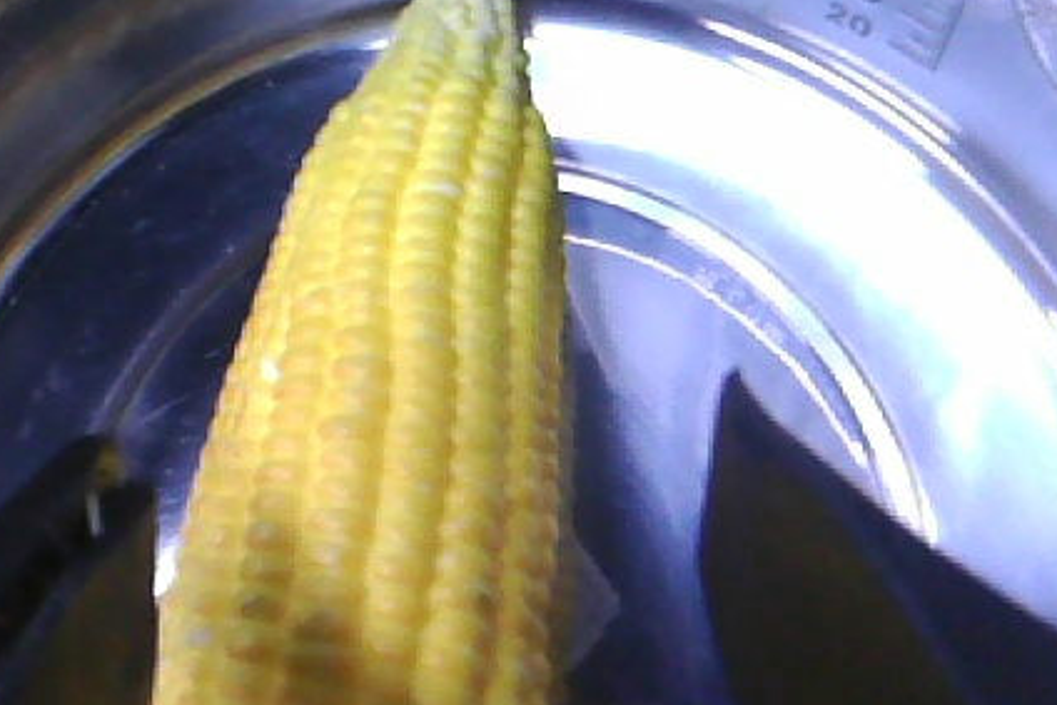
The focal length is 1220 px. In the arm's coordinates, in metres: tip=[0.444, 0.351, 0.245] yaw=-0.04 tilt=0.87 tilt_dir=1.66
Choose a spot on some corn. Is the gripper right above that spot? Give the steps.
Corn: pixel (362, 614)
Spot straight below the gripper: (458, 569)
Offset right in the image ≈ -0.010 m
Offset up in the image ≈ -0.004 m
Image right, in the arm's axes = (cos(yaw), sin(yaw)) = (cos(-0.04), sin(-0.04)) = (0.999, -0.040)
Image up, in the arm's axes = (-sin(yaw), cos(yaw)) = (0.040, 0.999)
Move = offset right × image right + offset up × image up = -0.010 × (0.999, -0.040) + (-0.004) × (0.040, 0.999) = (-0.010, -0.004) m
Target = tip + move = (0.444, 0.351) + (-0.010, -0.004) = (0.434, 0.347) m
Length of the move = √((-0.010)² + (-0.004)²) = 0.011 m
Lined up (within 0.02 m)? 0.011 < 0.02, so yes
